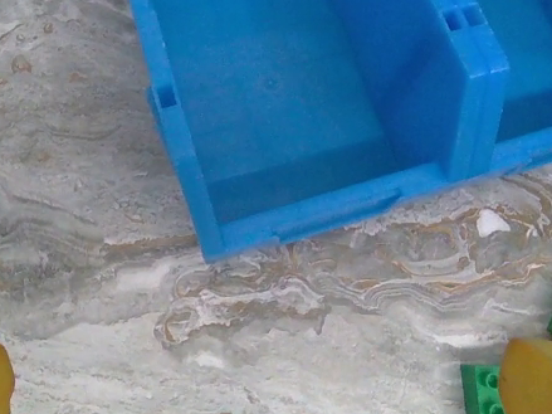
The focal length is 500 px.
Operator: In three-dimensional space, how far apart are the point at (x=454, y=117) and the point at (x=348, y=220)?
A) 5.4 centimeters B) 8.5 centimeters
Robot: B)
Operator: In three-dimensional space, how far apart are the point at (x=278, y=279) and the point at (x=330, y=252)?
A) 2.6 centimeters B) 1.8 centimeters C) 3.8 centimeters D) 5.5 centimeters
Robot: C)
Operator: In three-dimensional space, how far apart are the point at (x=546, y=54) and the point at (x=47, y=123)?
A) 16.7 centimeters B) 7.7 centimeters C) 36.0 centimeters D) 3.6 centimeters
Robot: C)
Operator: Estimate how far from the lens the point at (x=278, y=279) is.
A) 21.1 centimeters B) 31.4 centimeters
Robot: B)
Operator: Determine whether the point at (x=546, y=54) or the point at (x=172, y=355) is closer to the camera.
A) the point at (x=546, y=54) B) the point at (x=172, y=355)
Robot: B)
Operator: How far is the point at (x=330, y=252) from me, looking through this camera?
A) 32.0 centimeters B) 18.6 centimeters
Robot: A)
